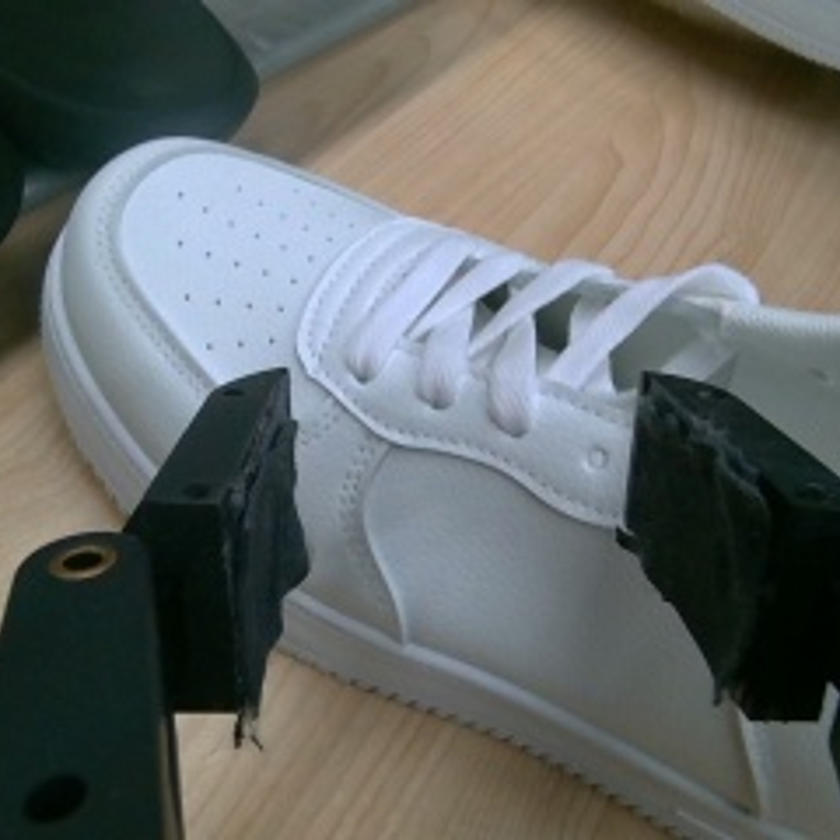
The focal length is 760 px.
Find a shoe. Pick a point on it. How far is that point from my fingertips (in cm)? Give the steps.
Where the fingertips would meet: pixel (453, 470), depth ≈ 11.4 cm
Shoe: pixel (463, 355), depth ≈ 15.0 cm
Ahead = object depth − fingertip depth = 15.0 − 11.4 = 3.6 cm
Right of the fingertips ≈ 0.5 cm
Down from the fingertips ≈ -2.0 cm
Distance = √(ahead² + right² + down²) = √(3.6² + 0.5² + (-2.0)²) = 4.1 cm
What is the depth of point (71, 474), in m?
0.197
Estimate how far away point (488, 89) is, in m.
0.339
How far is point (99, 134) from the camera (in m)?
0.215
